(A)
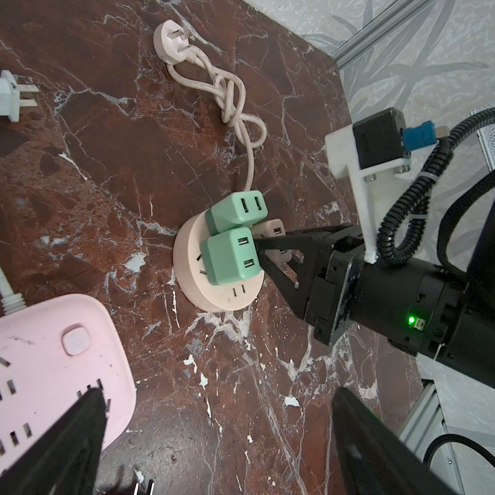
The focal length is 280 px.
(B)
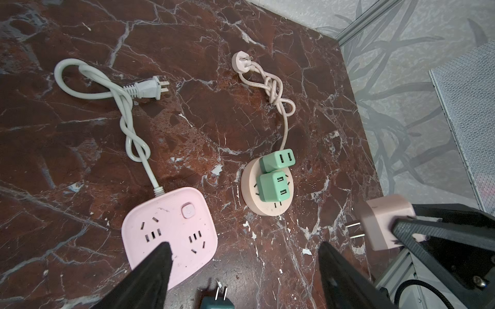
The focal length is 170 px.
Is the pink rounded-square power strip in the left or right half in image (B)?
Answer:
left
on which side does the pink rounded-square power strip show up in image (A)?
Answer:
left
